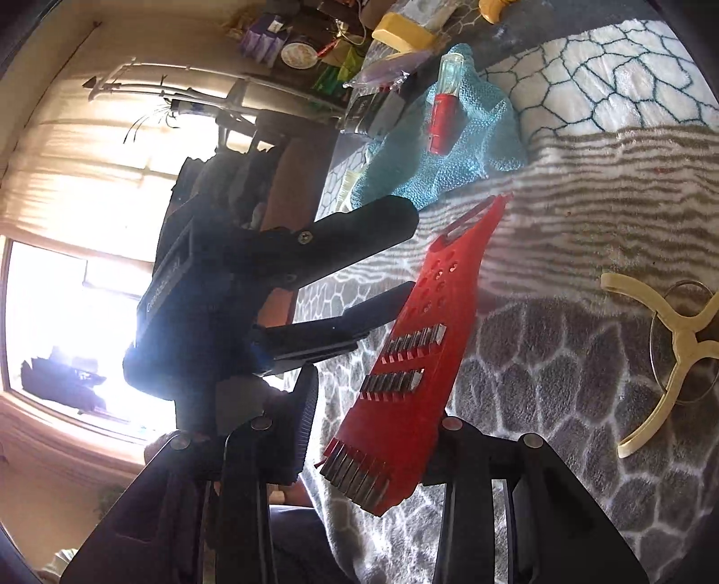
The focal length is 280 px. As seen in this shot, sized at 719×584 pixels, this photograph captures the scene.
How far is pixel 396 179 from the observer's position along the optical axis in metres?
0.214

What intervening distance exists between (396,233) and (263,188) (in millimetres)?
975

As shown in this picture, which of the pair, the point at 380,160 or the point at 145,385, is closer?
the point at 145,385

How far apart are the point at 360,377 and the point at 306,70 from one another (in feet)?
6.178

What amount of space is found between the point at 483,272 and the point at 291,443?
0.400ft

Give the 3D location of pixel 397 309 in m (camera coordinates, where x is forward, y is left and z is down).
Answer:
(0.161, -0.026, 0.007)

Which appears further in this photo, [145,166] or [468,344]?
[145,166]

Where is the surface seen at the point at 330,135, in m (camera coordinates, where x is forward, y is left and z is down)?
(0.870, 0.084, -0.585)

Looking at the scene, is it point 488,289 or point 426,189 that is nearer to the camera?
point 488,289

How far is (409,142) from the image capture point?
205 millimetres

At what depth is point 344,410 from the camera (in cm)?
23.5

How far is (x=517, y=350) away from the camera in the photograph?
0.109 meters

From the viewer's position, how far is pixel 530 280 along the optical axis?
10.9 centimetres

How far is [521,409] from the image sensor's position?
9.9 centimetres

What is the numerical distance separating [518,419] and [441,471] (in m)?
0.061

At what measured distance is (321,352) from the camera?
0.169 meters

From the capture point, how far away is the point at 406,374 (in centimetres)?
8.8
